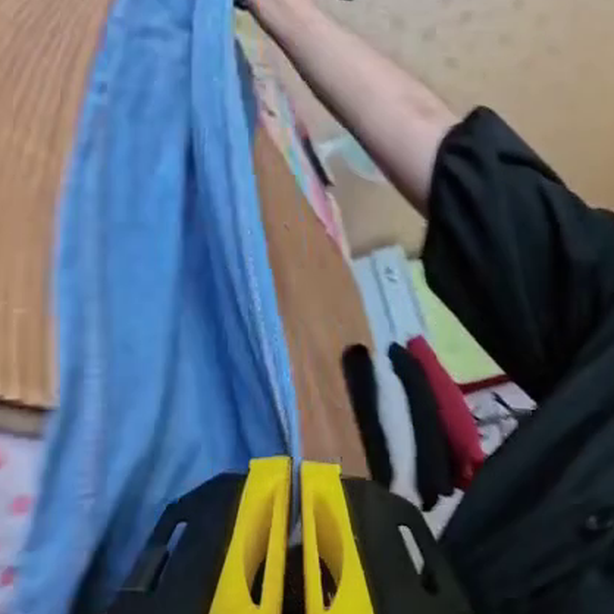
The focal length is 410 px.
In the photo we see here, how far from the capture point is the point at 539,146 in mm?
2281

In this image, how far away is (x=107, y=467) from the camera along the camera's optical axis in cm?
18.9

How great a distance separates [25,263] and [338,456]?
581mm

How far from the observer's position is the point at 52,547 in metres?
0.151

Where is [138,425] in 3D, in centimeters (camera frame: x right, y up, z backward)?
(-9.4, -6.0, -21.2)

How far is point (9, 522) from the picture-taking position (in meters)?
0.131

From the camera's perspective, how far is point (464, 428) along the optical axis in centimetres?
93.5

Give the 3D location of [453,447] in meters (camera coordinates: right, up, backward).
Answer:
(0.357, -0.317, -0.924)

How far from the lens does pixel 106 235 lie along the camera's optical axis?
25.1 cm

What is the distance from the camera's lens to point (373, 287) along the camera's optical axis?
2.829m

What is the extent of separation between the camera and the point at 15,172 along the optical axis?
200 mm

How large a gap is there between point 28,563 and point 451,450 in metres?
0.952

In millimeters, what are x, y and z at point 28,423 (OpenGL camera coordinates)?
(-119, -40, -149)

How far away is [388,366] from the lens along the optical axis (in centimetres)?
111.1

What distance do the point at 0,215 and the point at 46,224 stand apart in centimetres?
3.1

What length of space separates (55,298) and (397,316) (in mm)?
2623
